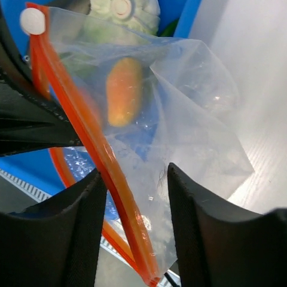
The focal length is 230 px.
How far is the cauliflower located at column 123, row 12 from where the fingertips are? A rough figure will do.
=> 30 cm
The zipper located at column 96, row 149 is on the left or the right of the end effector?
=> left
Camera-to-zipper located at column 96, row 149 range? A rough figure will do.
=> 13 cm
